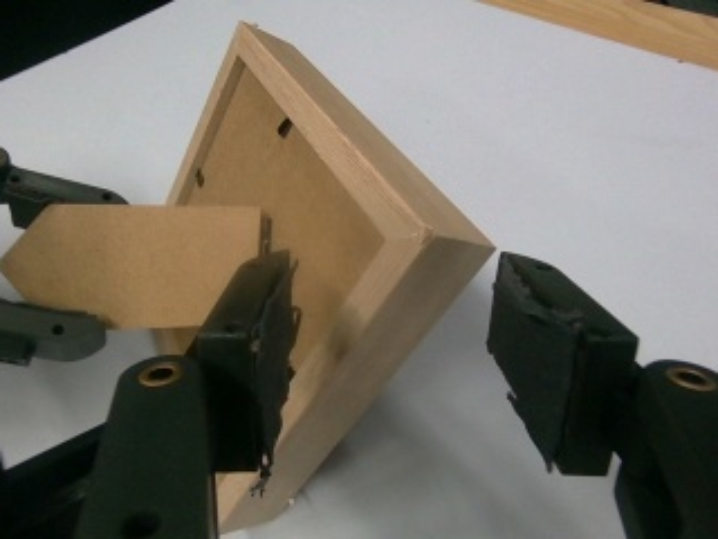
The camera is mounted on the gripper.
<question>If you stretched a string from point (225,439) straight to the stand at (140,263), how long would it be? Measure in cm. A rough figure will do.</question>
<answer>Somewhere around 9 cm.</answer>
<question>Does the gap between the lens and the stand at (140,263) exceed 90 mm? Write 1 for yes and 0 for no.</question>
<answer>1</answer>
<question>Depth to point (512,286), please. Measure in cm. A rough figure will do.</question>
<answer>It's 9 cm away.</answer>
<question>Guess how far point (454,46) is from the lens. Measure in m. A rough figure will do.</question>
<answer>About 0.34 m.</answer>
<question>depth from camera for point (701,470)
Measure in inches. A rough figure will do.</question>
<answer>Looks like 2 in.</answer>
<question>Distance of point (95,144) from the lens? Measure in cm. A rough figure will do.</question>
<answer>Around 32 cm.</answer>
